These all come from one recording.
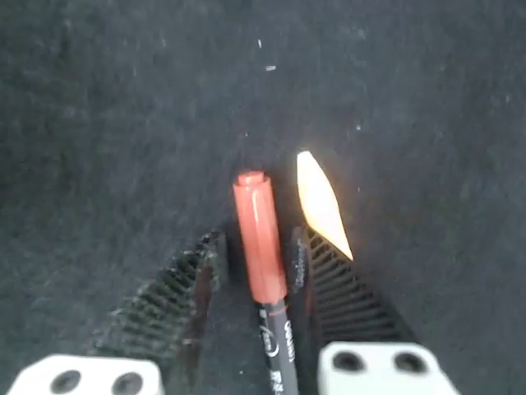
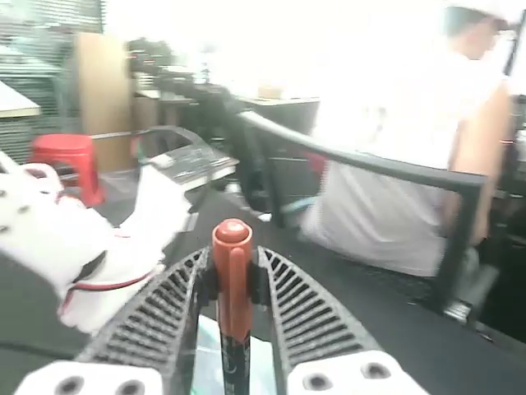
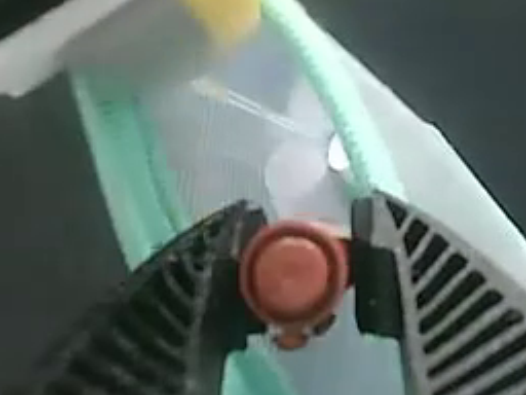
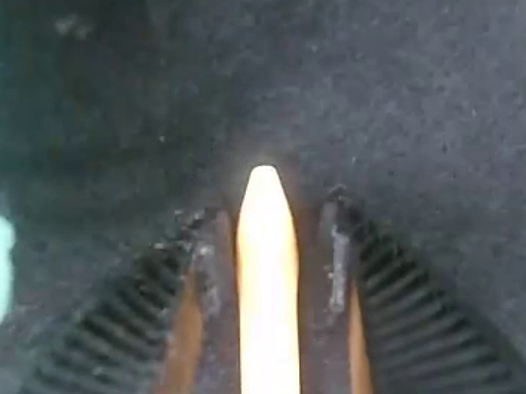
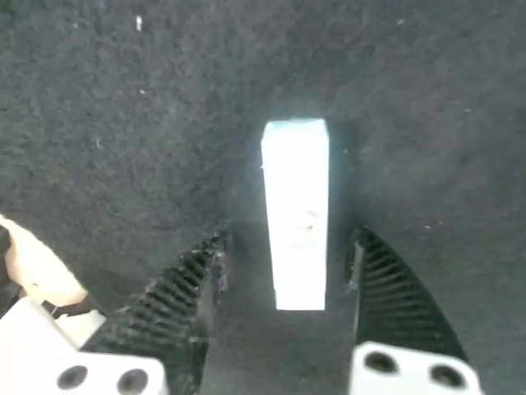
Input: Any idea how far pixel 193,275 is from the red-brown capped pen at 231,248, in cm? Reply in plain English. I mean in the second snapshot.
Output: A straight line from pixel 193,275 to the red-brown capped pen at 231,248 would be 1.5 cm long.
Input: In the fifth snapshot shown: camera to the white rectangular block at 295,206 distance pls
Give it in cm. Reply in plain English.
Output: The white rectangular block at 295,206 is at a depth of 10.9 cm.
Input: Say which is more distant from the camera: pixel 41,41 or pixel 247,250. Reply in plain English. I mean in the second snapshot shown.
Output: For pixel 41,41 versus pixel 247,250, the deeper object is pixel 41,41.
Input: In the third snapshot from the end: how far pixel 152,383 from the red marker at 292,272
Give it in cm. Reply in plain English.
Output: Going straight from pixel 152,383 to the red marker at 292,272 covers 2.8 cm.
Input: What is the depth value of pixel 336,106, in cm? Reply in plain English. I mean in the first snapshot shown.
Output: Seen from the camera, pixel 336,106 lies at a depth of 11.6 cm.
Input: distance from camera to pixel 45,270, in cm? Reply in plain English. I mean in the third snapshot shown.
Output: Relative to the camera, pixel 45,270 sits at a depth of 28.1 cm.
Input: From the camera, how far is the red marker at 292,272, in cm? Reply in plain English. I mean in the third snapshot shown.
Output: The red marker at 292,272 has a depth from the camera of 12.3 cm.
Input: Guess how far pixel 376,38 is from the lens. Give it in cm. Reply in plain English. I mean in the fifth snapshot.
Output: The range from the camera to pixel 376,38 is 9.6 cm.
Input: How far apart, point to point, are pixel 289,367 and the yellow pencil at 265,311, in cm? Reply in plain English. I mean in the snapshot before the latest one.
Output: The yellow pencil at 265,311 lies at a distance from pixel 289,367 of about 1.3 cm.
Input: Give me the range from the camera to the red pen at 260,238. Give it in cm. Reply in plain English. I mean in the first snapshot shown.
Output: Relative to the camera, the red pen at 260,238 sits at a depth of 11.2 cm.
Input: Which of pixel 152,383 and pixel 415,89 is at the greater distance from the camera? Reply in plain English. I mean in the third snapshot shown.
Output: Of pixel 152,383 and pixel 415,89, the camera is farther from pixel 415,89.
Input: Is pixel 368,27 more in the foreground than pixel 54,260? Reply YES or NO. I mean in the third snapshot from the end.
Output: NO
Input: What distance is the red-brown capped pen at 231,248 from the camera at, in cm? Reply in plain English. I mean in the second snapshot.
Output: The red-brown capped pen at 231,248 is at a depth of 11.7 cm.
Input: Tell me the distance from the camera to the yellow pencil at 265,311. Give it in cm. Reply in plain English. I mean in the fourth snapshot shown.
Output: The distance from the camera to the yellow pencil at 265,311 is 12.6 cm.
